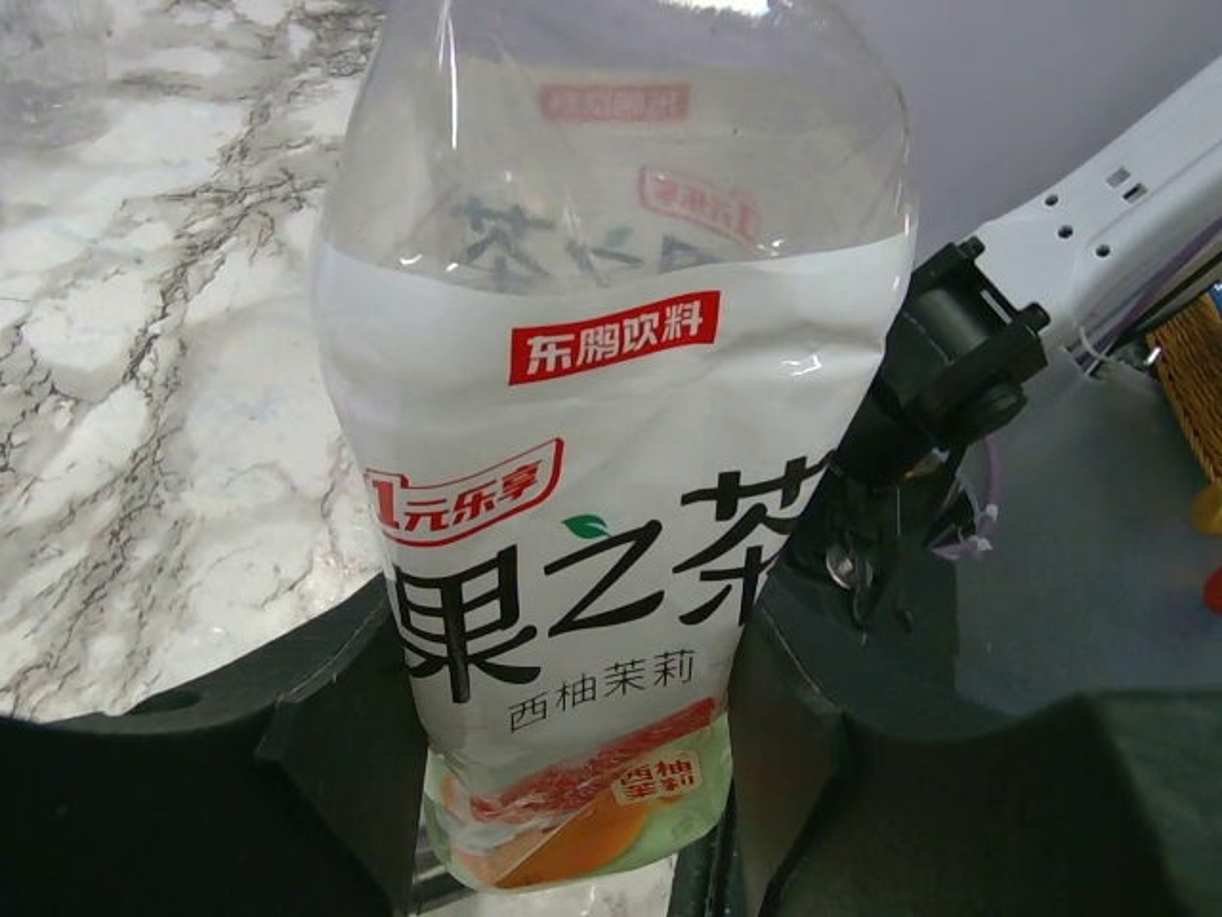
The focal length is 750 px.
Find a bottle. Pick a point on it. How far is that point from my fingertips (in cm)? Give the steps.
Where the fingertips would meet: pixel (583, 562), depth ≈ 14.9 cm
Bottle: pixel (613, 249), depth ≈ 7.8 cm
Ahead = object depth - fingertip depth = 7.8 - 14.9 = -7.1 cm
Right of the fingertips ≈ 0.6 cm
Down from the fingertips ≈ -4.1 cm
Total distance = sqrt(ahead^2 + right^2 + down^2) = sqrt((-7.1)^2 + 0.6^2 + (-4.1)^2) = 8.2 cm
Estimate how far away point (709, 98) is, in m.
0.080
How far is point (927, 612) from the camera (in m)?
0.436
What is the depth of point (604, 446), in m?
0.088
